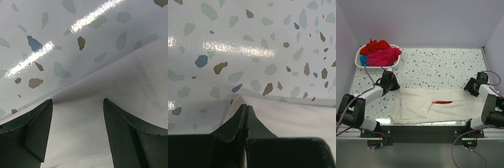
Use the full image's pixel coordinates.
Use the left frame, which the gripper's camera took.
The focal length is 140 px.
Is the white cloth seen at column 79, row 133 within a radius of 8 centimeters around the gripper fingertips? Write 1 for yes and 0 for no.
1
